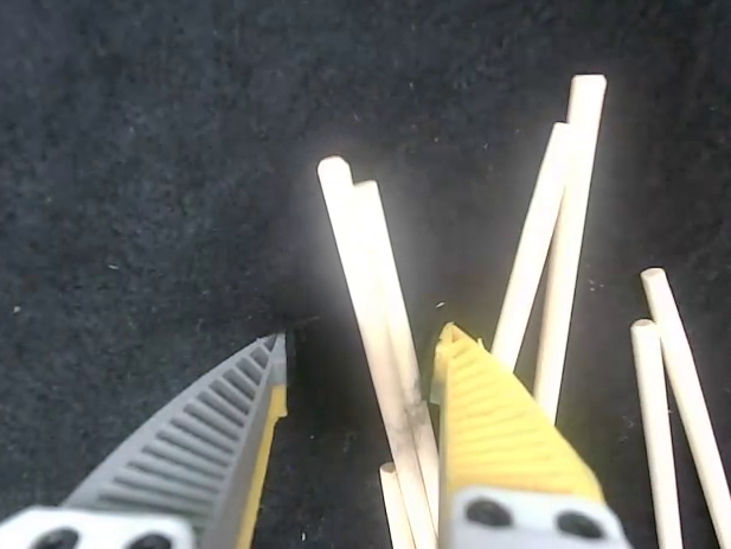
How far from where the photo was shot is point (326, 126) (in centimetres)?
10.3

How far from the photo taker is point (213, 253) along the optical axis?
11.0 centimetres

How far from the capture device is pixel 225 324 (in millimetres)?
115

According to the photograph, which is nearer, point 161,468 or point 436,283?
point 161,468

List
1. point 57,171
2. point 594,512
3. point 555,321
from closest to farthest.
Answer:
point 594,512, point 57,171, point 555,321

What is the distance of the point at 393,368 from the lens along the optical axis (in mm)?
116

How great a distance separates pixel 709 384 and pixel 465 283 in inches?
2.74

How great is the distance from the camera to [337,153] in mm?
105

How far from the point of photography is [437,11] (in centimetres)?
9.9

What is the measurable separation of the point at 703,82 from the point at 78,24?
0.119 meters

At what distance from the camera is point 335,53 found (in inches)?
3.91

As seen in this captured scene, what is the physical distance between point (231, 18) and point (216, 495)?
0.080m

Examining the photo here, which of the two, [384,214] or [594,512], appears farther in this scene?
[384,214]

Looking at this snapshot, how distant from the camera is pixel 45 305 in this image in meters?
0.110

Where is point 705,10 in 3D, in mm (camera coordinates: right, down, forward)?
(65, -51, 104)

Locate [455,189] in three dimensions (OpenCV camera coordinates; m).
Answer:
(0.018, -0.018, 0.111)

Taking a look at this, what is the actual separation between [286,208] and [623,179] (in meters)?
0.070

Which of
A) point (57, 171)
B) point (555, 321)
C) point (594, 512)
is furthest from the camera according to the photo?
point (555, 321)

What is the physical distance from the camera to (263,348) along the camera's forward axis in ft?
0.358

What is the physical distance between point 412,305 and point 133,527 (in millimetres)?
69

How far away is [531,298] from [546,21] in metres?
0.055

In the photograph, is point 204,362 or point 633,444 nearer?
point 204,362

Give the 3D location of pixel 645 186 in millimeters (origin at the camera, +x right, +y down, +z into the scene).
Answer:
(59, -18, 116)
